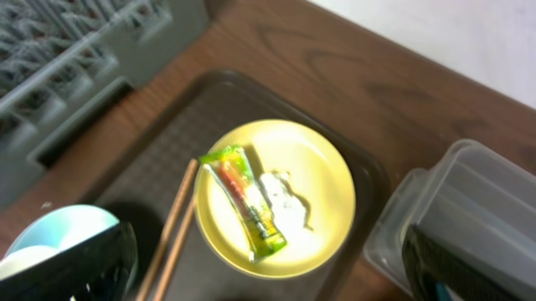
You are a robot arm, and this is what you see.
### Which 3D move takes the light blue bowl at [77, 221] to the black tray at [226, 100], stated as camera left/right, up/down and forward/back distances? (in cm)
15.0 centimetres to the right / 14.8 centimetres up / 9.1 centimetres forward

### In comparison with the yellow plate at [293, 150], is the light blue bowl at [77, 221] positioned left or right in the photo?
Left

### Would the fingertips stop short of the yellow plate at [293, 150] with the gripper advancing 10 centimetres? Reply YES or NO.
YES

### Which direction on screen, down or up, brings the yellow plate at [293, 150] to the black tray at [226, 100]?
Up

